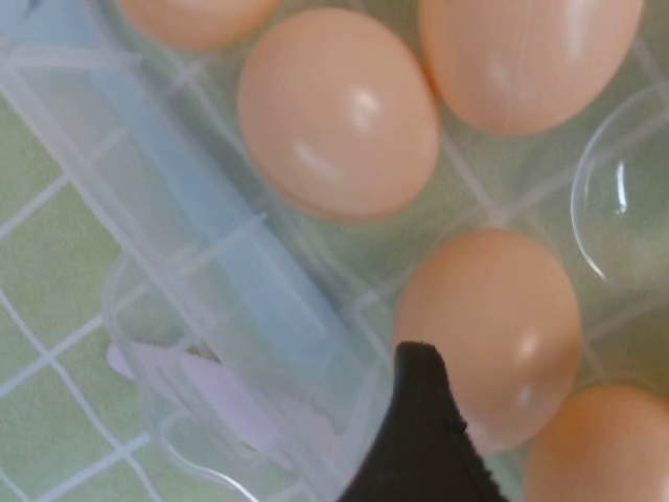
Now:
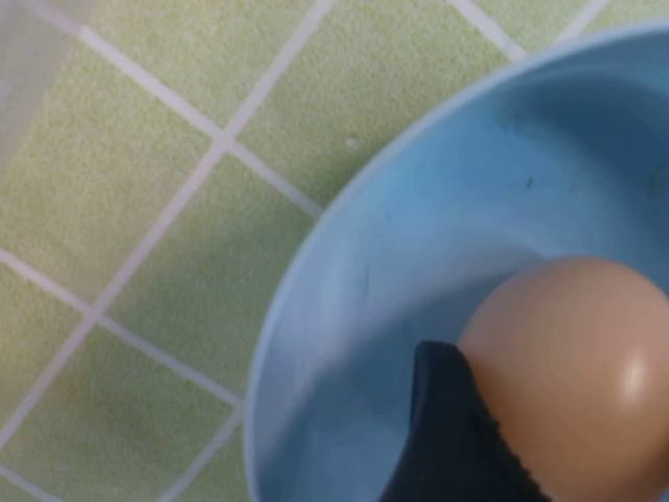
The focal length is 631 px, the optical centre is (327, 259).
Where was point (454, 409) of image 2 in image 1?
on the gripper
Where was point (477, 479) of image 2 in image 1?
on the gripper
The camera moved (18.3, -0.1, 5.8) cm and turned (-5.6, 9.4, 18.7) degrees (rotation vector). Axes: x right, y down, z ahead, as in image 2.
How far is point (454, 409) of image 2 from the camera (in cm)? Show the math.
Same point in image 1: it moves with the camera, so can't triangulate
Depth by eye: about 8.7 cm
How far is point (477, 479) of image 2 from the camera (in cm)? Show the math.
Same point in image 1: it moves with the camera, so can't triangulate
Depth by eye: about 6.9 cm
